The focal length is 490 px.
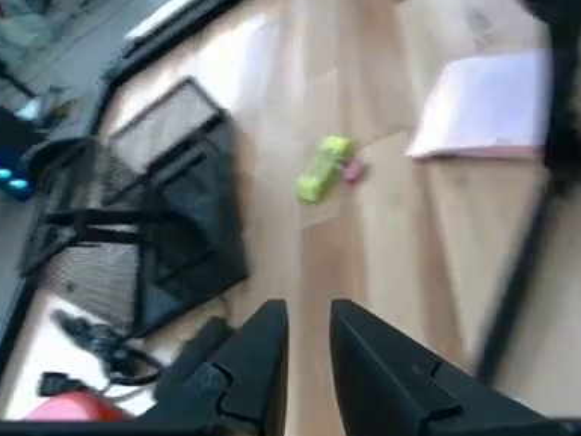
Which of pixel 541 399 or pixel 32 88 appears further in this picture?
pixel 32 88

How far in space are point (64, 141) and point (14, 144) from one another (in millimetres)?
3155

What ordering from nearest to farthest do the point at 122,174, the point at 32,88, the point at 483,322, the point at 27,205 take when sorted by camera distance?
the point at 483,322, the point at 122,174, the point at 27,205, the point at 32,88

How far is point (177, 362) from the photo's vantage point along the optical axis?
276 millimetres

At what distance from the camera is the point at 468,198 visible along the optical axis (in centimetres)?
25.8

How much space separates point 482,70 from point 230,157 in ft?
0.66

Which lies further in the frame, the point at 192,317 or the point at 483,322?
the point at 192,317

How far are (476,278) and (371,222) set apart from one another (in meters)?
0.07

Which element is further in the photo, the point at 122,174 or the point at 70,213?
the point at 122,174

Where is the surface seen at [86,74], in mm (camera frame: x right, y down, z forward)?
(-1717, -1205, 4086)

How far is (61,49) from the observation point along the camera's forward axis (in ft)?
16.81

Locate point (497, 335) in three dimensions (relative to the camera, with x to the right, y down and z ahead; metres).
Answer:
(0.088, 0.050, 0.210)

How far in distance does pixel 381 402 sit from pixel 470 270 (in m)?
0.18

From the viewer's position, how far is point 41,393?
0.34 meters

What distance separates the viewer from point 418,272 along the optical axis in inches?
9.86

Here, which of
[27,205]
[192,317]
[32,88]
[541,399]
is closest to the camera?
[541,399]

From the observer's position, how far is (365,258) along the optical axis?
27.5cm

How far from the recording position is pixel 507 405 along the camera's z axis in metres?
0.06

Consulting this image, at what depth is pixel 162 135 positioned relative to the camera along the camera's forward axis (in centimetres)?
46.9

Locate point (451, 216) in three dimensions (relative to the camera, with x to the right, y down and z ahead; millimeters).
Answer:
(84, -1, 258)

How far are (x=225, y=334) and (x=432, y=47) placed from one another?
23.9 centimetres

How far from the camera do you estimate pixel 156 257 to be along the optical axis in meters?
0.34

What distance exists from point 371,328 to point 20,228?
3537 millimetres
